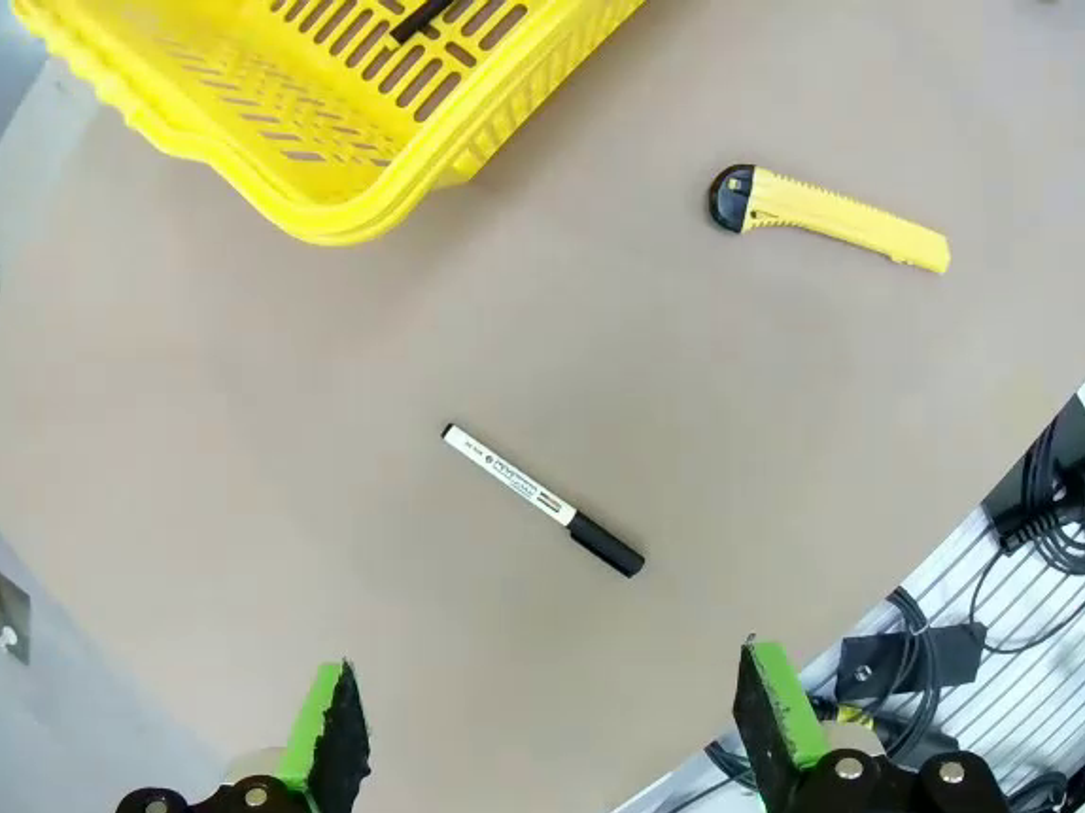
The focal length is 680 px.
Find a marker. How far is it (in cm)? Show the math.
Pixel: (586, 530)
Edge pixels: (445, 431), (640, 570)
Size in the image = √((640 - 445)² + (570 - 431)²) = 239 px
Actual size ≈ 13.8 cm
Depth = focal length × actual size / size in the image = 680 × 13.8 / 239 = 39.3 cm
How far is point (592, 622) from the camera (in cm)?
41.5
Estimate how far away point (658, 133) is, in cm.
32.9
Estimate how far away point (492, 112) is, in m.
0.175
